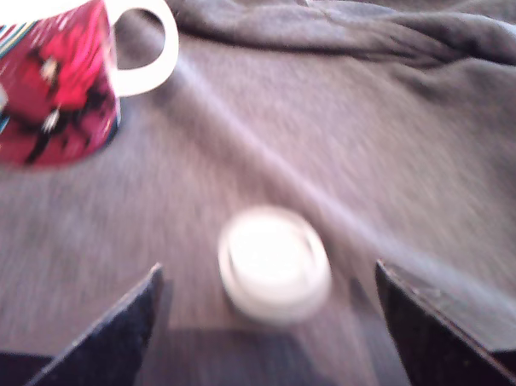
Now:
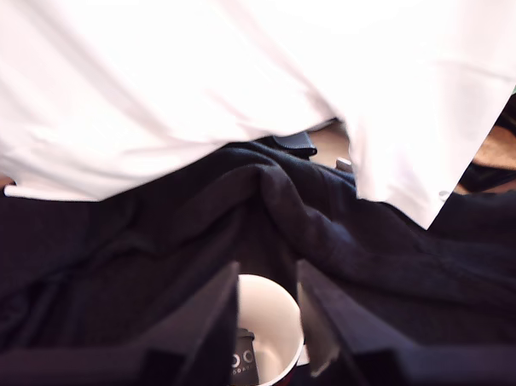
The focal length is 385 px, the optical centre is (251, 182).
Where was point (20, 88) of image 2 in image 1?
out of view
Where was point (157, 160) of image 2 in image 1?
out of view
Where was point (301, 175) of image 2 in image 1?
out of view
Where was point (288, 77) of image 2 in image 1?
out of view
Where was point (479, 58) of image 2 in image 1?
out of view
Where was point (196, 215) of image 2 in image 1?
out of view
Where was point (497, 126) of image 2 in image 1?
out of view
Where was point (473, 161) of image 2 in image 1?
out of view
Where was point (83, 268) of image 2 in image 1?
out of view
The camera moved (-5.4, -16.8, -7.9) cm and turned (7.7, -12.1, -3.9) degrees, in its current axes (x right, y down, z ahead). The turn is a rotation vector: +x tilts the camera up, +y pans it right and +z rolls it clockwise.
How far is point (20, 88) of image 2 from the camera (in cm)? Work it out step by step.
In image 1: out of view, so can't triangulate
Depth: about 30.5 cm
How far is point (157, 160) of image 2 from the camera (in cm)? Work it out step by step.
In image 1: out of view, so can't triangulate
Depth: about 37.5 cm
